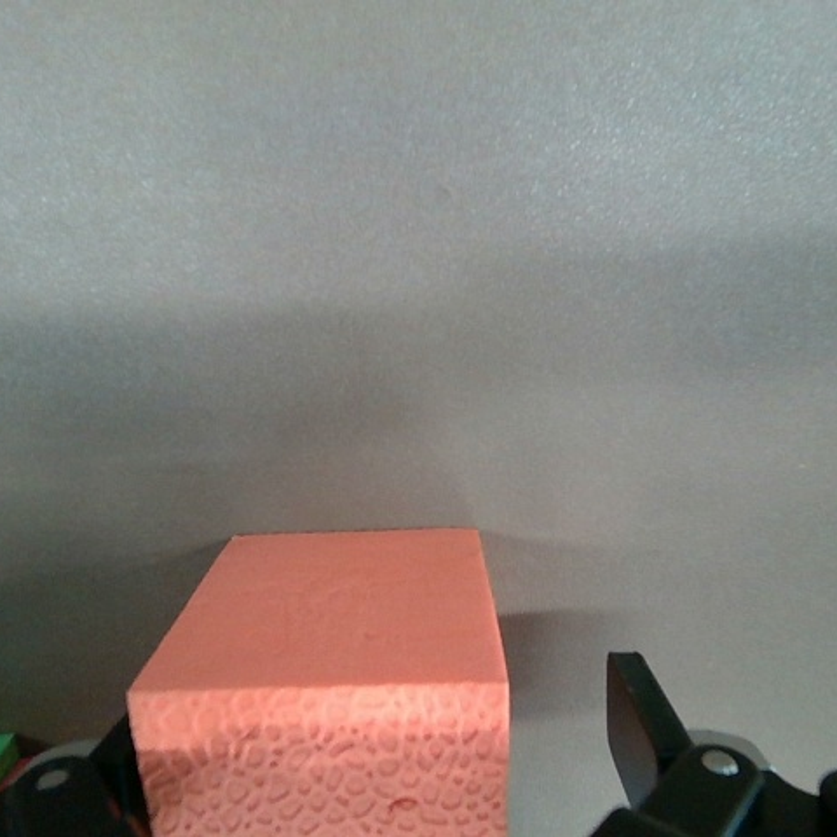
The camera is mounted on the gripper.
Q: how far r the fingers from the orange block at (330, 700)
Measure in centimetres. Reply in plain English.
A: The straight-line distance between the gripper tips and the orange block at (330, 700) is 6.4 centimetres.
